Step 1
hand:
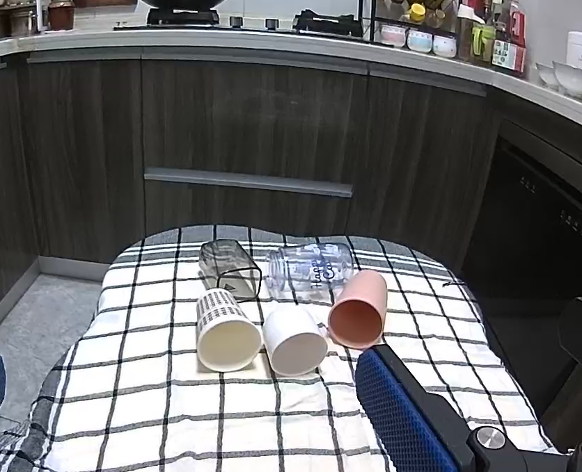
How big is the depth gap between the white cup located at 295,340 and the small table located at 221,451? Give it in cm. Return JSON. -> {"result_cm": 8.8}
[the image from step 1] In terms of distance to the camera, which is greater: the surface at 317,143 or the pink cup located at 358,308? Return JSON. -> {"result": "surface at 317,143"}
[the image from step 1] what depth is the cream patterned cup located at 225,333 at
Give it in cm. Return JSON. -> {"result_cm": 46.2}
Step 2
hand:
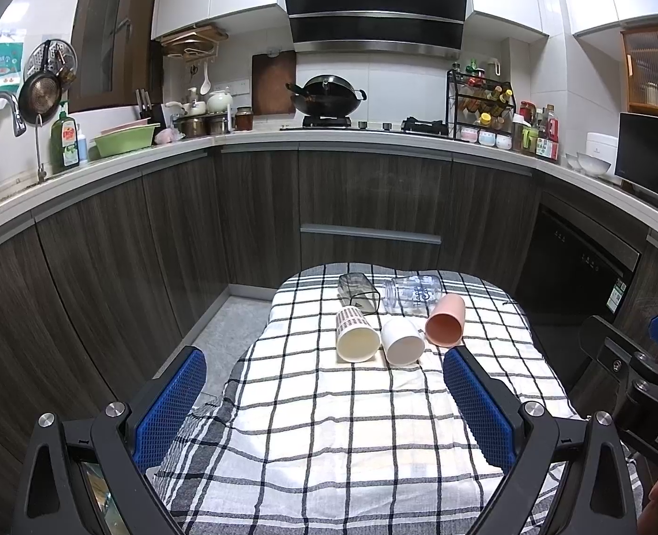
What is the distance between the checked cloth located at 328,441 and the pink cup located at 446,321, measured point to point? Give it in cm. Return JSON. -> {"result_cm": 31.6}
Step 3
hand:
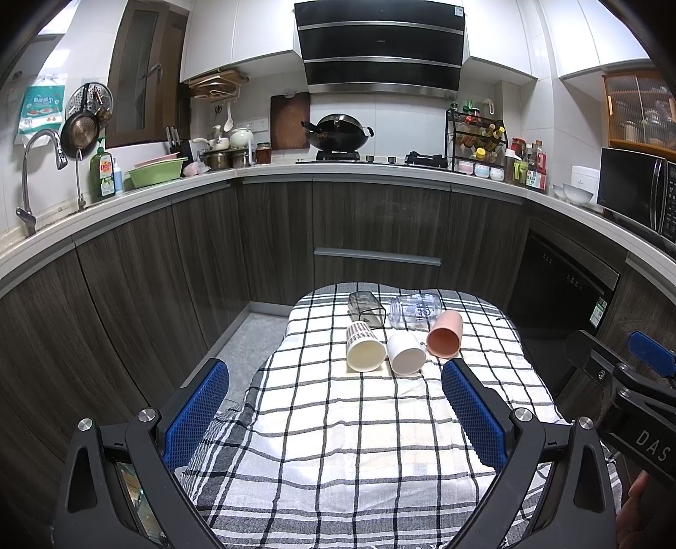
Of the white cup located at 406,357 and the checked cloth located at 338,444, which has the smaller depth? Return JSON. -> {"result": "checked cloth"}
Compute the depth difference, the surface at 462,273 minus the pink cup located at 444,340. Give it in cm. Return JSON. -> {"result_cm": 61.5}
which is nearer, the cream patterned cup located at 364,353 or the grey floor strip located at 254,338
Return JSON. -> {"result": "cream patterned cup"}
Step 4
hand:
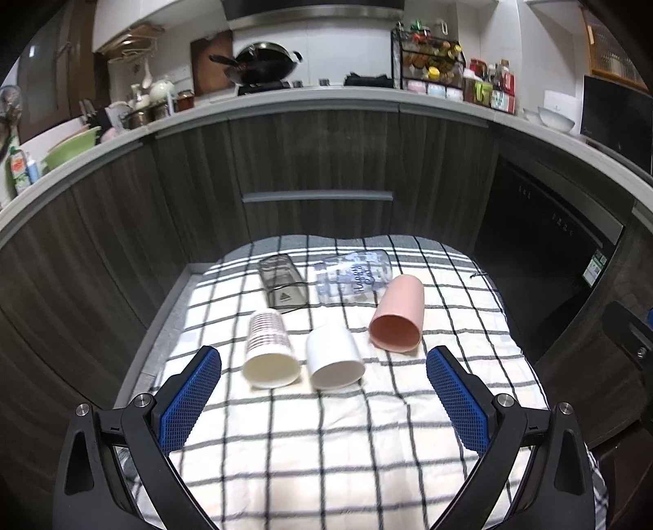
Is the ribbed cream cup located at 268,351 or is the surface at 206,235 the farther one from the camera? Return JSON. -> {"result": "surface at 206,235"}
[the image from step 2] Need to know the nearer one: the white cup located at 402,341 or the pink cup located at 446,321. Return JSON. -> {"result": "white cup"}
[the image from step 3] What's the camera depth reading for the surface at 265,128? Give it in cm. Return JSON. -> {"result_cm": 146.2}
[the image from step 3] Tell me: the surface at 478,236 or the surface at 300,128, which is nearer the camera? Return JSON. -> {"result": "surface at 478,236"}
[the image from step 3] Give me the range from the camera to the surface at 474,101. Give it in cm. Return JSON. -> {"result_cm": 111.0}
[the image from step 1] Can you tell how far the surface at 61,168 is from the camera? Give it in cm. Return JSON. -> {"result_cm": 113.3}
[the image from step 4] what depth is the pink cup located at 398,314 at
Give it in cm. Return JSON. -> {"result_cm": 30.2}
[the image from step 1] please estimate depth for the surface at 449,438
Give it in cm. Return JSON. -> {"result_cm": 7.8}
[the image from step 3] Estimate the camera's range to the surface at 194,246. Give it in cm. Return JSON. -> {"result_cm": 90.7}
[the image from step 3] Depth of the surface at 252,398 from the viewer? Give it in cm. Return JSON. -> {"result_cm": 39.9}
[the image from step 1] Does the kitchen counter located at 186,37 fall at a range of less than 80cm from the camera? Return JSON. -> {"result": false}
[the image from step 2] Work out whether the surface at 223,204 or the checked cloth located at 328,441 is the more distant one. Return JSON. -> {"result": "surface at 223,204"}
